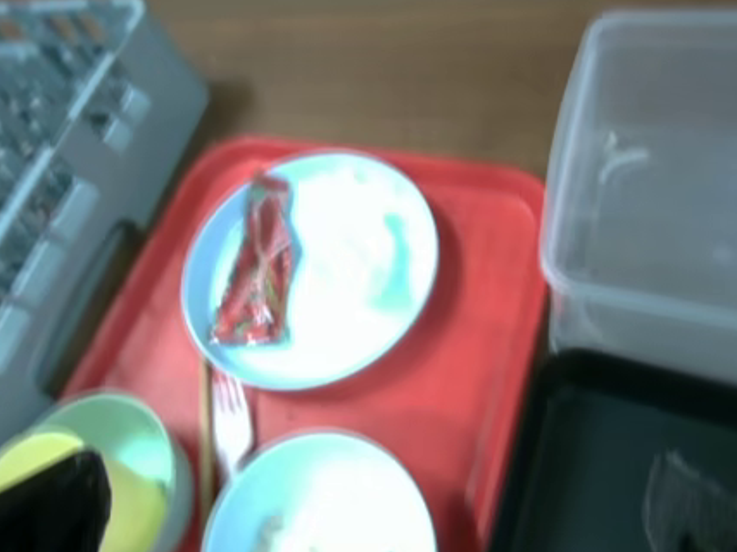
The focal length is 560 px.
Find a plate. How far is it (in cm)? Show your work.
Position in the image: (325, 482)
Edge pixels: (214, 508), (427, 508)
Size in the image = 427 - 214 = 213 px
Real size ≈ 11.4 cm
Depth = focal length * real size / size in the image = 560 * 11.4 / 213 = 30.0 cm
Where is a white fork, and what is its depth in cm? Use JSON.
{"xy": [233, 432], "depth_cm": 35.8}
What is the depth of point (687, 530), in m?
0.081
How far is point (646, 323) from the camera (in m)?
0.258
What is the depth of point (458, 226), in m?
0.397
